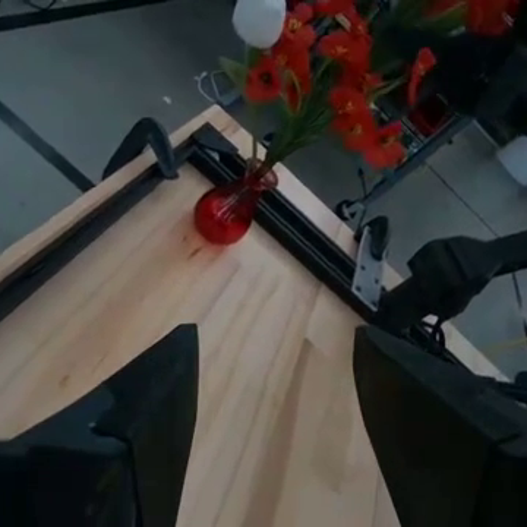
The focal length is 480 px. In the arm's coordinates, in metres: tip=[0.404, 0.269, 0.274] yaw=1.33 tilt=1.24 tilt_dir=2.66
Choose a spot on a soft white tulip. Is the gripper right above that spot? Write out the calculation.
Soft white tulip: pixel (252, 27)
Where the gripper would land: below the image
Gap right in the image ≈ 0.006 m
Gap up in the image ≈ 0.282 m
Image right, in the arm's axes = (cos(yaw), sin(yaw)) = (cos(1.33), sin(1.33)) = (0.238, 0.971)
Image up, in the arm's axes = (-sin(yaw), cos(yaw)) = (-0.971, 0.238)
Move = gap right × image right + gap up × image up = 0.006 × (0.238, 0.971) + 0.282 × (-0.971, 0.238) = (-0.272, 0.073) m
New position = tip + move = (0.404, 0.269) + (-0.272, 0.073) = (0.132, 0.342) m
Distance to move = √((-0.272)² + 0.073²) = 0.282 m
Lined up (within 0.02 m)? 0.282 ≥ 0.02, so no
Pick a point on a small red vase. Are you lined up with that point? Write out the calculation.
Small red vase: pixel (226, 207)
Where the gripper would land: below the image
Gap right in the image ≈ 0.110 m
Gap up in the image ≈ 0.376 m
Image right, in the arm's axes = (cos(yaw), sin(yaw)) = (cos(1.33), sin(1.33)) = (0.238, 0.971)
Image up, in the arm's axes = (-sin(yaw), cos(yaw)) = (-0.971, 0.238)
Move = gap right × image right + gap up × image up = 0.110 × (0.238, 0.971) + 0.376 × (-0.971, 0.238) = (-0.339, 0.196) m
New position = tip + move = (0.404, 0.269) + (-0.339, 0.196) = (0.065, 0.465) m
Distance to move = √((-0.339)² + 0.196²) = 0.392 m
Lined up (within 0.02 m)? 0.392 ≥ 0.02, so no
